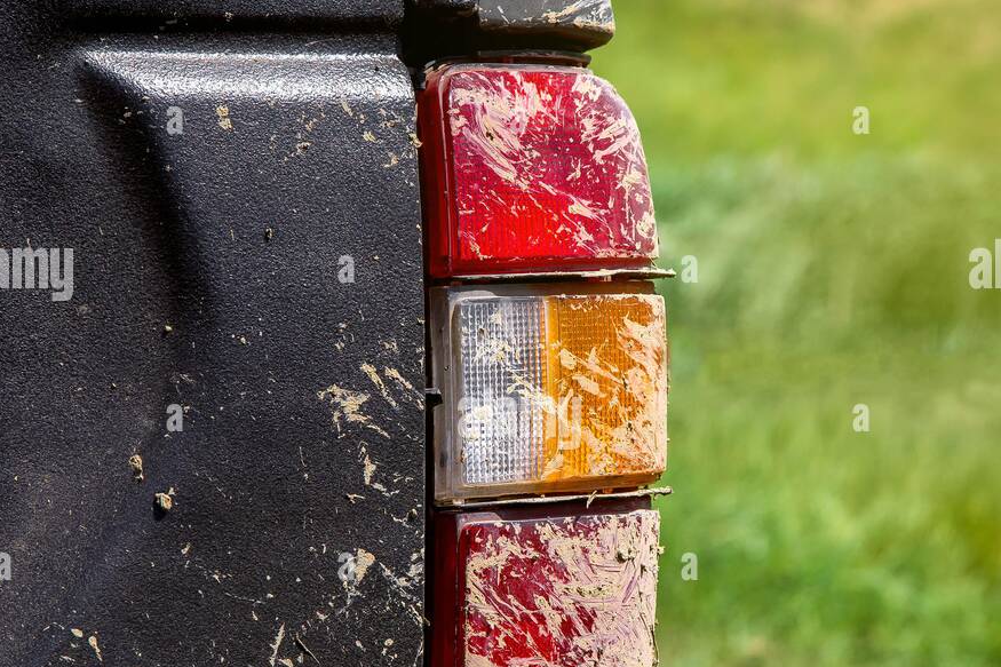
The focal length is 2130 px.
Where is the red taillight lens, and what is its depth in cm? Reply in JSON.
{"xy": [533, 174], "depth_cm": 103.0}
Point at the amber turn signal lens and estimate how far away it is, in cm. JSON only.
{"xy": [548, 390], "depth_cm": 104.6}
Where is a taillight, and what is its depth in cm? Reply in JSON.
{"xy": [539, 391], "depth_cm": 104.4}
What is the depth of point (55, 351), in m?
0.963
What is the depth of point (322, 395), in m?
0.995
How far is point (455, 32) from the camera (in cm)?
103.7
